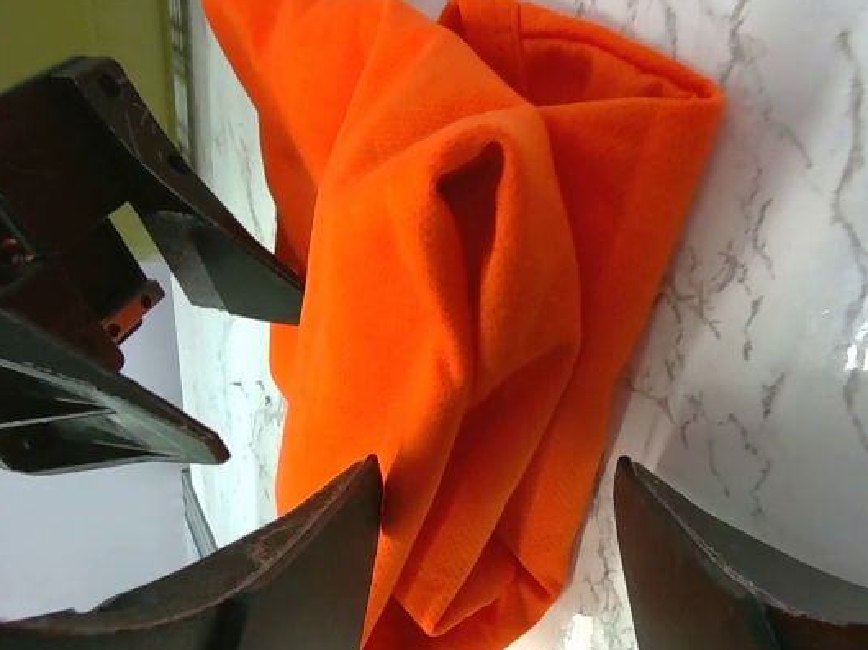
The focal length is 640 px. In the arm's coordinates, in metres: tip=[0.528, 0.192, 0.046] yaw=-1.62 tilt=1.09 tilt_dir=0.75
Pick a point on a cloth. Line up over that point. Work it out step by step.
Cloth: at (483, 171)
Spot straight below the gripper: (496, 475)
Offset right in the picture ≈ 0.020 m, after correcting for the viewing angle (in raw pixels, the point is left of the landing spot)
Offset up in the picture ≈ 0.065 m
Picture right, in the arm's axes = (cos(yaw), sin(yaw)) = (cos(-1.62), sin(-1.62)) = (-0.049, -0.999)
Picture up, in the arm's axes = (-sin(yaw), cos(yaw)) = (0.999, -0.049)
Move = offset right · picture right + offset up · picture up = 0.020 · (-0.049, -0.999) + 0.065 · (0.999, -0.049) = (0.064, -0.023) m
Goal = tip + move = (0.528, 0.192) + (0.064, -0.023) = (0.592, 0.169) m
Distance to move = √(0.064² + (-0.023)²) = 0.068 m
Lined up to begin with (within 0.02 m)? 0.068 ≥ 0.02, so no
